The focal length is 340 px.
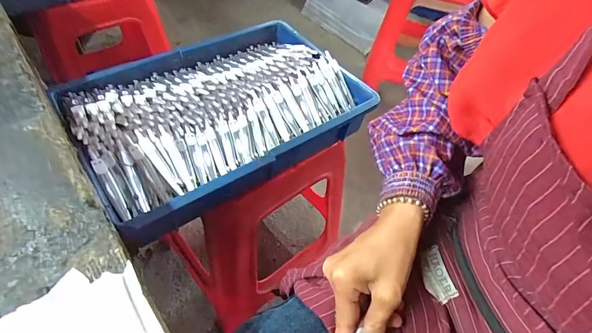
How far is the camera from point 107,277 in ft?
0.802

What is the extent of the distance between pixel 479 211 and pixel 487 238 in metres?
0.033

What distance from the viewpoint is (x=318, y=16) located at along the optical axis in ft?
4.958

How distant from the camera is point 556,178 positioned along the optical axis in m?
0.208

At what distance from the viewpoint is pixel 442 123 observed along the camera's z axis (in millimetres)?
330

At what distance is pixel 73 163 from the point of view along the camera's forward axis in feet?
1.017

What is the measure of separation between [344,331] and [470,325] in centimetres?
10.9

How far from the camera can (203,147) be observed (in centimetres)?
49.3

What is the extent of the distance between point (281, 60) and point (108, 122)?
272 millimetres

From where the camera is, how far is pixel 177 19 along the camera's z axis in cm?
137.4

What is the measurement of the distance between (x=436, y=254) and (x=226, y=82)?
0.366 meters

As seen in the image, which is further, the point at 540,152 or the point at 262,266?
the point at 262,266

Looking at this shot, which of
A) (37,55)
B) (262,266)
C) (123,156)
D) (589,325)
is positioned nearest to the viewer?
(589,325)

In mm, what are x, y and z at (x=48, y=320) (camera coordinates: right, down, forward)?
(-163, 101, 225)

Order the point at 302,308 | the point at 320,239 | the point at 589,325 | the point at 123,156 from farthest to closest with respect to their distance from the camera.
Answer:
the point at 320,239, the point at 123,156, the point at 302,308, the point at 589,325

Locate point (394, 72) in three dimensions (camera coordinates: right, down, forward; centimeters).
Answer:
(34.7, -33.2, 121.3)

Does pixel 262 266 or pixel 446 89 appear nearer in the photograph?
pixel 446 89

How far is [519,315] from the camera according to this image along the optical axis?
0.267 m

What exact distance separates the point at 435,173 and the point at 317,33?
1375mm

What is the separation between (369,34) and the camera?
1.535 m

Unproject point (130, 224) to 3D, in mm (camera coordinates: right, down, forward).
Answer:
(-179, 63, 371)

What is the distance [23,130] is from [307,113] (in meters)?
0.359

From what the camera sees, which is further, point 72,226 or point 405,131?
point 405,131
